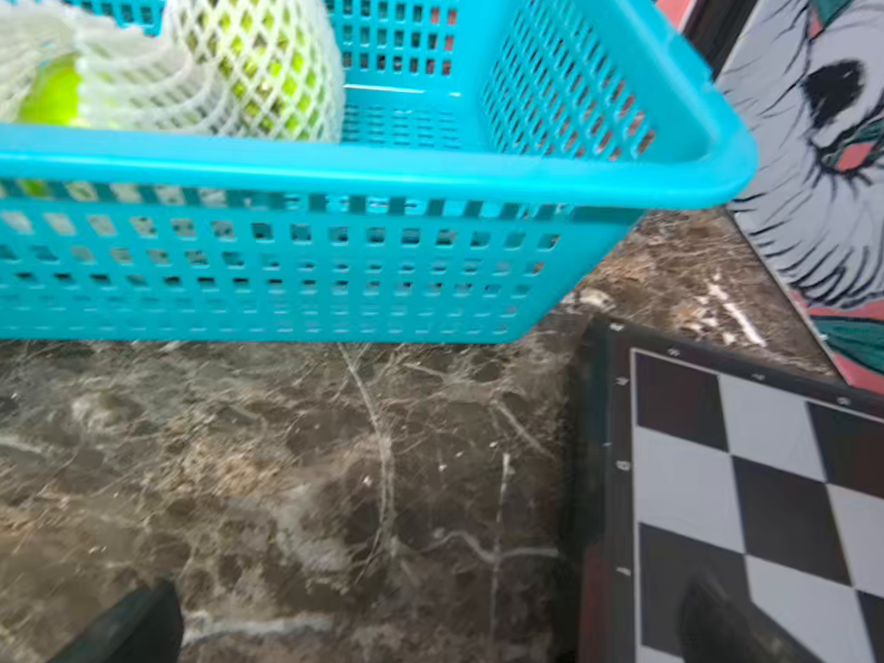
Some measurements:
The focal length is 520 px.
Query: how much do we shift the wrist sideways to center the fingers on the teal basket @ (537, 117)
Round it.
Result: 6 cm right
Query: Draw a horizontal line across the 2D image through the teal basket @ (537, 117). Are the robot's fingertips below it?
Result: yes
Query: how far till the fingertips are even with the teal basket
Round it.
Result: around 21 cm
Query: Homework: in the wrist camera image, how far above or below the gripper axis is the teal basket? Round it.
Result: 6 cm up
